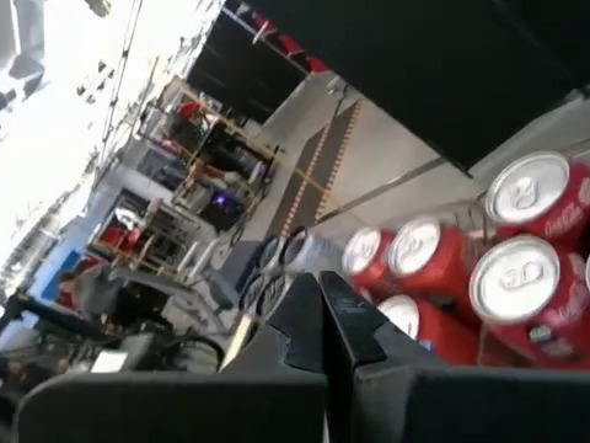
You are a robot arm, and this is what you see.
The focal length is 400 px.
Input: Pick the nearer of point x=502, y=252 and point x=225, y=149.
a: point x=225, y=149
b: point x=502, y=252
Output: b
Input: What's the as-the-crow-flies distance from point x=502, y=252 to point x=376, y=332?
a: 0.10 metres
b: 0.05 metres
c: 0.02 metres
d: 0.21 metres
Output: d
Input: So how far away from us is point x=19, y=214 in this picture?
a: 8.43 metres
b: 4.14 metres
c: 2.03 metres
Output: b
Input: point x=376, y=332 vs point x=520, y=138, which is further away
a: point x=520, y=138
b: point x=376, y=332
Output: a
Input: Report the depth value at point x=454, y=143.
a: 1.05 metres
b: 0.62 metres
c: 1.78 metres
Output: c
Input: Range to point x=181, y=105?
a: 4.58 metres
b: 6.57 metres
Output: a
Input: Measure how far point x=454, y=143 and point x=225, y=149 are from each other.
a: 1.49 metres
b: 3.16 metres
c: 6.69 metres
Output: b
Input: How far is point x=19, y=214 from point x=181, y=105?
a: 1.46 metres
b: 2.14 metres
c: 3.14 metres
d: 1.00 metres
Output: b
